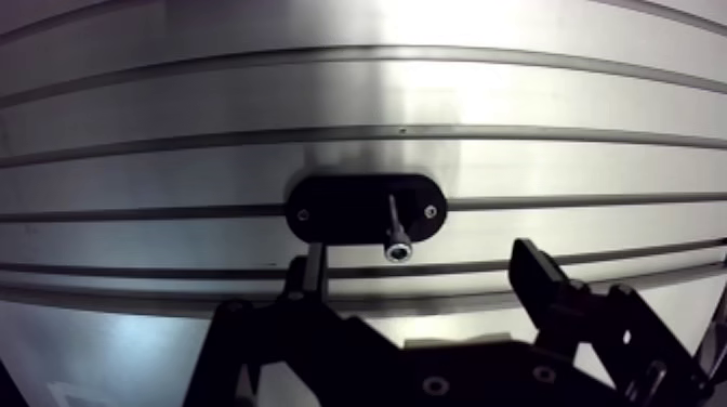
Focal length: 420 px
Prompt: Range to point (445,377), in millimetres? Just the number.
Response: 85

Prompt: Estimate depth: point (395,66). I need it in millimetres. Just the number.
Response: 240

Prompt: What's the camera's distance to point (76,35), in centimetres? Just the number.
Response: 22.4

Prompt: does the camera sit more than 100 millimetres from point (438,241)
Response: yep

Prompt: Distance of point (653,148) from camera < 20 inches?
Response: yep

